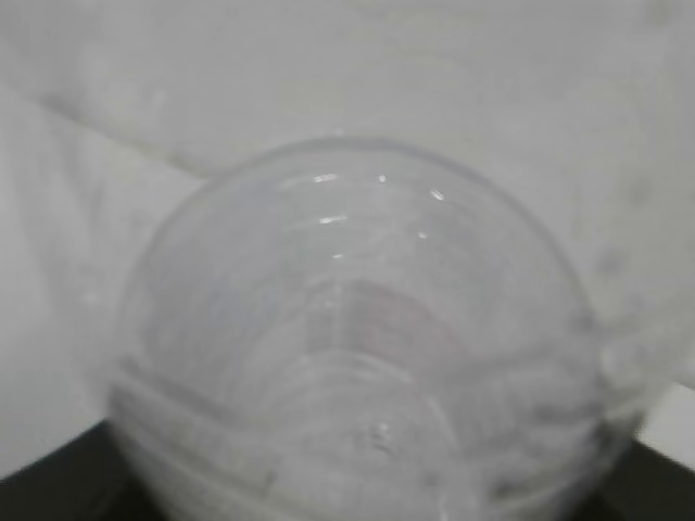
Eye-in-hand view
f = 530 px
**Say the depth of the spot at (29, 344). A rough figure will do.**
0.36 m

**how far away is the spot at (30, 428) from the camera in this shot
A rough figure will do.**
0.32 m

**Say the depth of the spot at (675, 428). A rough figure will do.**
0.39 m

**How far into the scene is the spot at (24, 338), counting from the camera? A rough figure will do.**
0.36 m

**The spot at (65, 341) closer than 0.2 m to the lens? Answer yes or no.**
No

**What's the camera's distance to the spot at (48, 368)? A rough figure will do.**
0.35 m

